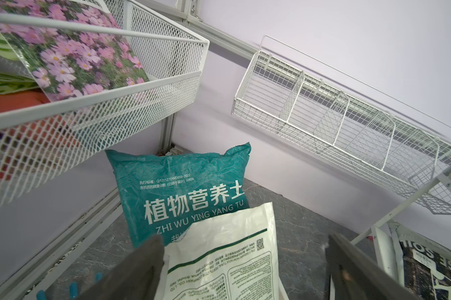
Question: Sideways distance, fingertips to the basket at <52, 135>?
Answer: 13 cm to the left.

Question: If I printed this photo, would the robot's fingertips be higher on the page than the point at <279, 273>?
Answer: Yes.

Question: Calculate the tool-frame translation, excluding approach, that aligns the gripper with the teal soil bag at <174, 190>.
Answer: 10 cm to the left and 8 cm down.

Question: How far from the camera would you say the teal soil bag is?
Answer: 26 cm.

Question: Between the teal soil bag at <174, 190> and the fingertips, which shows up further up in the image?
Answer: The teal soil bag at <174, 190>.

